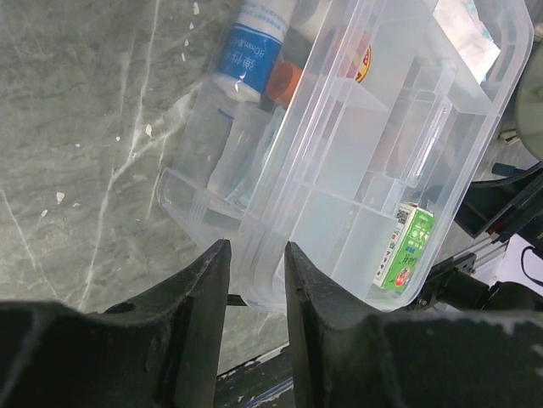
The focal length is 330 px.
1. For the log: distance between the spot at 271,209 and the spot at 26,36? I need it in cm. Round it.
about 15 cm
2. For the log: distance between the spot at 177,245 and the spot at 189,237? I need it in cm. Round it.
about 1 cm
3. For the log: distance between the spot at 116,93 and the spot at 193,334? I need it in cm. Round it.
about 17 cm
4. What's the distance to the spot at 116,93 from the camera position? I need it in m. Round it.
about 0.20 m
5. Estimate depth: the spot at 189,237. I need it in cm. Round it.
about 26 cm
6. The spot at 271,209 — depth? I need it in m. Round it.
about 0.14 m
